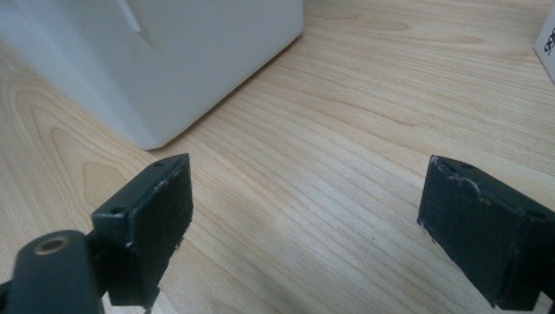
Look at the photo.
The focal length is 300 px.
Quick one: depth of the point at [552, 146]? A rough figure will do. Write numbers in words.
Fourteen centimetres.
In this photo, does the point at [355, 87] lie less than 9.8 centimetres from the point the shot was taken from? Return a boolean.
False
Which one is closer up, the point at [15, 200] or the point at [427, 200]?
The point at [427, 200].
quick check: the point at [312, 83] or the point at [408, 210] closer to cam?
The point at [408, 210].
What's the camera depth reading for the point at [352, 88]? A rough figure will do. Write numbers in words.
Nineteen centimetres.
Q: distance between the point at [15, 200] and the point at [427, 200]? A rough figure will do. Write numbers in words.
Twenty-two centimetres.
